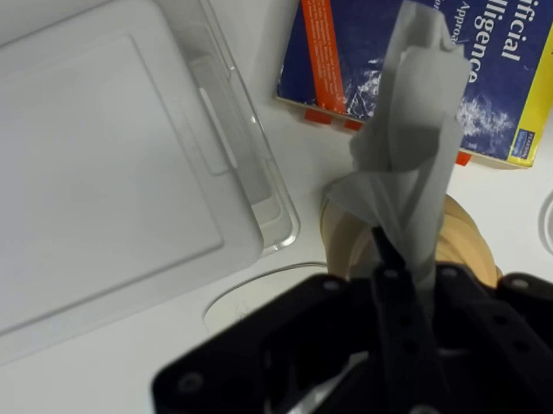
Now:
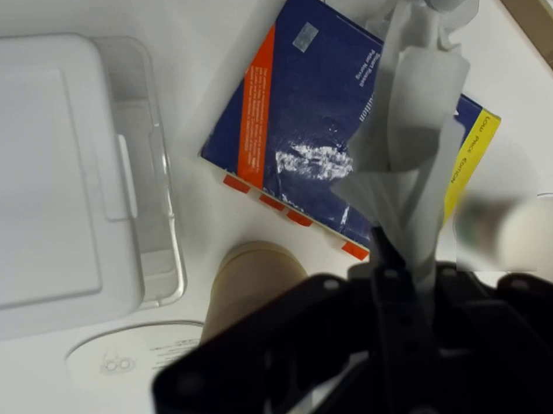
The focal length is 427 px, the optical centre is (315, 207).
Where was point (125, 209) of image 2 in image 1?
[225, 161]
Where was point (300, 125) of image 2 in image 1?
[371, 34]
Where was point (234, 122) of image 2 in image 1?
[302, 50]
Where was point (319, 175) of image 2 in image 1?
hidden
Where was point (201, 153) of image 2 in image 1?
[277, 93]
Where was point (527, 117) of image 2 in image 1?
out of view
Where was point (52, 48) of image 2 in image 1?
[115, 16]
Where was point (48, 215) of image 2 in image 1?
[158, 183]
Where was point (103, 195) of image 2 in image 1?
[201, 152]
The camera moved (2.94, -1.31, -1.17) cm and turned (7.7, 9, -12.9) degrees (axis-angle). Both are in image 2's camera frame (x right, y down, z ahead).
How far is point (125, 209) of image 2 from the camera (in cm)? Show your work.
Same point in image 1: (225, 161)
Lens distortion: small
Corrected for the turn = (225, 161) rotated by (-7.7, -9, 12.9) degrees = (160, 190)
Shift in x = 160 − 125 = 35 px
Pixels from centre = 160 − 315 = -155 px
Depth = (focal length × move right − pixels from centre × move ahead) ÷ shift = (427 × 2.94 − (-155) × (-1.17)) ÷ 35 = (1255.38 − 181.35) ÷ 35 = 1074.03 ÷ 35 = 30.7 cm
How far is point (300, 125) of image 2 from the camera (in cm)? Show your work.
Same point in image 1: (371, 34)
Lens distortion: small
Corrected for the turn = (371, 34) rotated by (-7.7, -9, 12.9) degrees = (332, 108)
Shift in x = 332 − 300 = 32 px
Pixels from centre = 332 − 315 = 17 px
Depth = (focal length × move right − pixels from centre × move ahead) ÷ shift = (427 × 2.94 − 17 × (-1.17)) ÷ 32 = (1255.38 − (-19.89)) ÷ 32 = 1275.27 ÷ 32 = 39.9 cm
